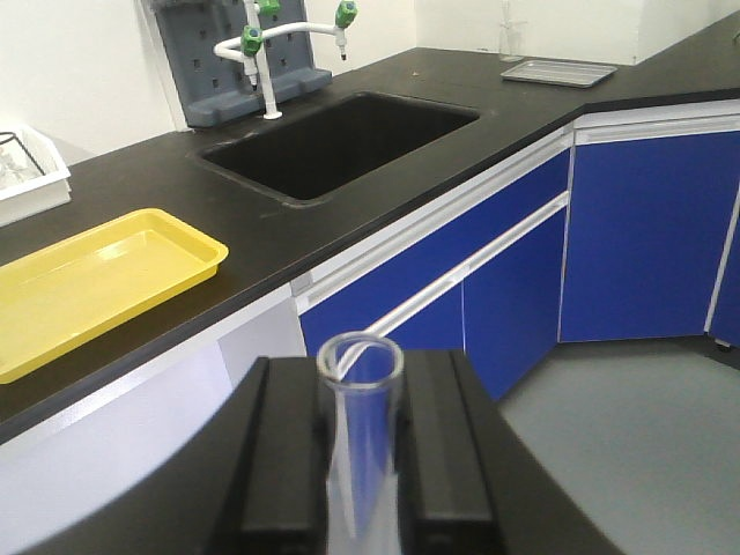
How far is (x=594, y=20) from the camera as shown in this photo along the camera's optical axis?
1397mm

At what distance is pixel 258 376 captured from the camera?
0.108 m

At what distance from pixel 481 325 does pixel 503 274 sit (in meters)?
0.122

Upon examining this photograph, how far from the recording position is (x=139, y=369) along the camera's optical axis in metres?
0.688

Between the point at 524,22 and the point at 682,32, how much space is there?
1.330 feet

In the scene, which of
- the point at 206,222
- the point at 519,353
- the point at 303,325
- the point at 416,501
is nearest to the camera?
the point at 416,501

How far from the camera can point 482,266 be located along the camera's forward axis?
1.188 m

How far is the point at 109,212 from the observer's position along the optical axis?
1.027 metres

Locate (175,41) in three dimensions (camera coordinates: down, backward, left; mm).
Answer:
(-479, -1306, 412)

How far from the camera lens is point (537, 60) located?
150.2cm

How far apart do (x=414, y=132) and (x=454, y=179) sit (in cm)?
44.8

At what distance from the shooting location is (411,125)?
140.1cm

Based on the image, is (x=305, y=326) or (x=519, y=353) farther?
(x=519, y=353)

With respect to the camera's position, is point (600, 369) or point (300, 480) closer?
point (300, 480)

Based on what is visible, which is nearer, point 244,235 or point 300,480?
point 300,480

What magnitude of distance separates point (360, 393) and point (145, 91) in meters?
1.383

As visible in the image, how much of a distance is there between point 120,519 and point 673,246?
155.4cm

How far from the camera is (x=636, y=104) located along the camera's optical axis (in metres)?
1.205

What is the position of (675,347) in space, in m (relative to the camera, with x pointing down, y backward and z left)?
(0.268, -1.604, -0.890)

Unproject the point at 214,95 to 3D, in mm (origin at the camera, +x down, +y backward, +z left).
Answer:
(-384, -1410, 349)

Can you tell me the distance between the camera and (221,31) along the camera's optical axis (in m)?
1.371

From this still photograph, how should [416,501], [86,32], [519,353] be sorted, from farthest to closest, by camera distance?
[519,353]
[86,32]
[416,501]

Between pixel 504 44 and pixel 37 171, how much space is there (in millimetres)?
1188
